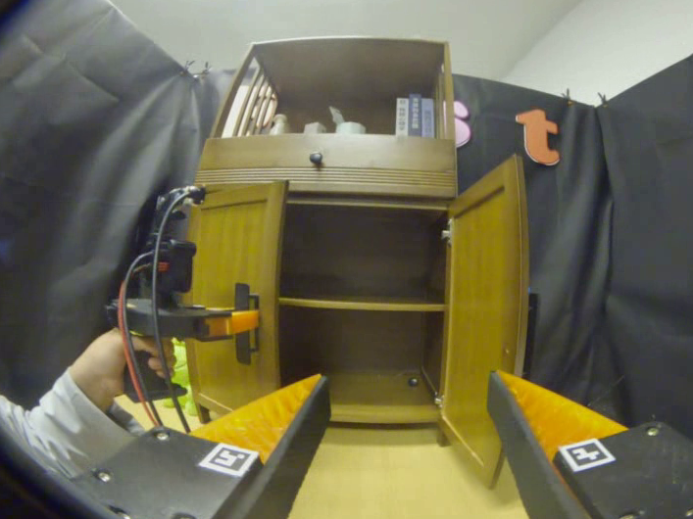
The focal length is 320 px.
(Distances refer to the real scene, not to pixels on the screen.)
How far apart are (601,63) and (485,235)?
1622 millimetres

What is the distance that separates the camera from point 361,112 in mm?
1081

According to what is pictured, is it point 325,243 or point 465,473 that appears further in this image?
point 325,243

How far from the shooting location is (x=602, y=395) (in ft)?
2.681

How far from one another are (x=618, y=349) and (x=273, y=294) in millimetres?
1191

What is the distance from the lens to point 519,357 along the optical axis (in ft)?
1.027

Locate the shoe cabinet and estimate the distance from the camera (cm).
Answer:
(331, 281), 100.1 cm

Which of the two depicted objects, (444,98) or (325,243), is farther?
(325,243)

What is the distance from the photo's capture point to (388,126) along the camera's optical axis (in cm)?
105.7

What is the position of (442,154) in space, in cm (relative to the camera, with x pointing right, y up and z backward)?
(20.1, 26.0, -62.0)

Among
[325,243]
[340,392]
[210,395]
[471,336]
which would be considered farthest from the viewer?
[325,243]

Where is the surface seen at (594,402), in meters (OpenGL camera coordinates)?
(0.948, -0.686, -0.841)

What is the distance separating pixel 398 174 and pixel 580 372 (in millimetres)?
1097

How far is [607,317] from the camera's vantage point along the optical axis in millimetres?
882

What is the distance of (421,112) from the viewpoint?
0.872m

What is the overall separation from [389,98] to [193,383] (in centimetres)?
121.5

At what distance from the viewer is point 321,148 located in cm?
64.7

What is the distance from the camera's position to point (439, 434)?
65.0cm
